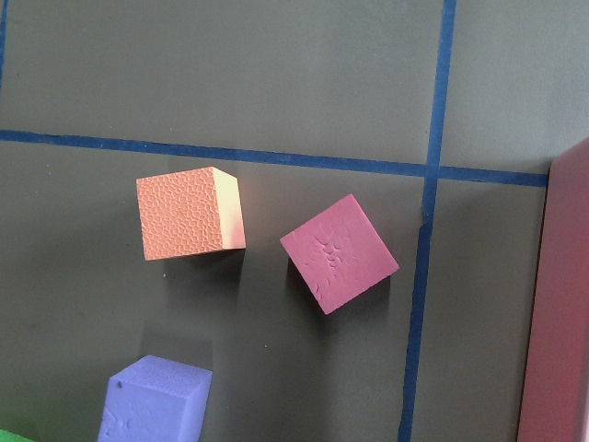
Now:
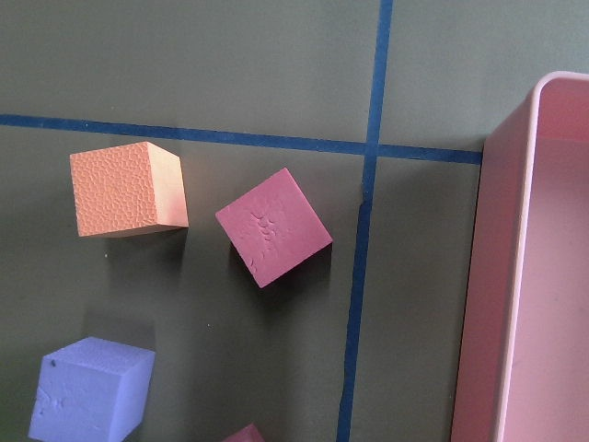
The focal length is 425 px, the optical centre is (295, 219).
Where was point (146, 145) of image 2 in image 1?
[212, 170]
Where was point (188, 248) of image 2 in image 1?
[245, 268]
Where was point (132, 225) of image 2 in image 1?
[198, 249]
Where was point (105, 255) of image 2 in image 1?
[163, 275]
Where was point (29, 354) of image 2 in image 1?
[89, 370]
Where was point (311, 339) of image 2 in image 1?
[369, 362]
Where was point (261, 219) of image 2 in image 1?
[327, 245]
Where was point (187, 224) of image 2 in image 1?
[244, 245]
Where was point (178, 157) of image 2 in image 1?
[235, 179]
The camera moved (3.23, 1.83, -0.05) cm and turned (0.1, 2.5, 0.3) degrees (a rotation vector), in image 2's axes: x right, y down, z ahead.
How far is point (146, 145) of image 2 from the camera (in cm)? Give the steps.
In image 1: (212, 170)
Lens distortion: small
With the camera's turn undone = (212, 170) rotated by (-0.1, -2.5, -0.3) degrees = (192, 171)
Disparity in x = 192 - 146 = 46 px
Pixels from centre = 192 - 295 = -103 px
Depth = (focal length * move right - pixels from centre * move ahead) / disparity = (425 * 3.23 - (-103) * (-0.05)) / 46 = (1372.75 - 5.15) / 46 = 1367.6 / 46 = 29.7 cm
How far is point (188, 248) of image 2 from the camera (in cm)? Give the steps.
In image 1: (245, 268)
Lens distortion: small
With the camera's turn undone = (245, 268) rotated by (-0.1, -2.5, -0.3) degrees = (226, 269)
Disparity in x = 226 - 188 = 38 px
Pixels from centre = 226 - 295 = -69 px
Depth = (focal length * move right - pixels from centre * move ahead) / disparity = (425 * 3.23 - (-69) * (-0.05)) / 38 = (1372.75 - 3.45) / 38 = 1369.3 / 38 = 36.0 cm
